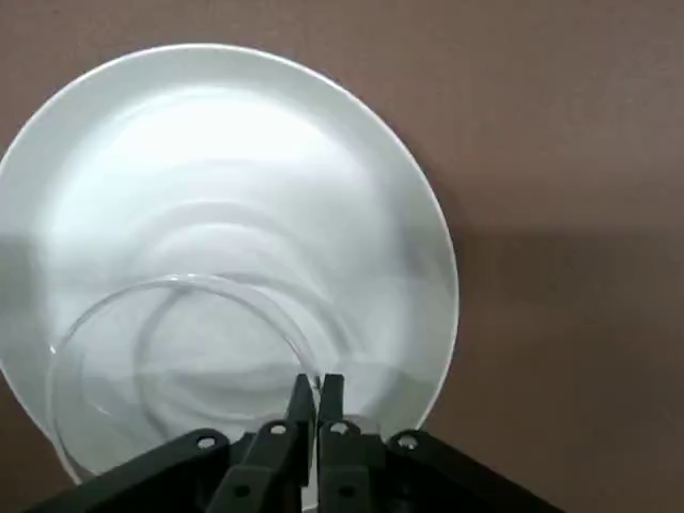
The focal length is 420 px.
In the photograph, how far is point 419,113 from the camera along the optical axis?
15.9 centimetres

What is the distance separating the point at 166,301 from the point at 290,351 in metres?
0.056

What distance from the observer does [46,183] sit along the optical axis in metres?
0.163

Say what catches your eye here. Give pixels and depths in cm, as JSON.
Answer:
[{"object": "matte white disc", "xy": [224, 192], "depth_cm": 16.5}]

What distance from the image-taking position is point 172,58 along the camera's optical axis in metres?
0.146

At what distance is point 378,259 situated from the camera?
0.165 meters

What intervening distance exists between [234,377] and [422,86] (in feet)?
0.463

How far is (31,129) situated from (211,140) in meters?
0.064

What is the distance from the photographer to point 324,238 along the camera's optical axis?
6.55 inches

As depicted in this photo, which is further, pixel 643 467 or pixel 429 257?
pixel 643 467

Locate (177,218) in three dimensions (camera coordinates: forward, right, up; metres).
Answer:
(0.169, -0.068, 0.018)

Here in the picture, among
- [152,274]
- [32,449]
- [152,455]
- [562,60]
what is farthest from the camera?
[32,449]

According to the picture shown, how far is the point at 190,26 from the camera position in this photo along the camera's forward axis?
6.26 inches

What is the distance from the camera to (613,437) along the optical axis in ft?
0.588

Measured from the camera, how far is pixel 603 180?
0.159m

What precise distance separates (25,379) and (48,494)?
75mm

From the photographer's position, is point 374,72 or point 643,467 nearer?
point 374,72

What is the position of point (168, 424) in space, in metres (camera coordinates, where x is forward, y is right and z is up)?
(0.182, -0.077, -0.072)
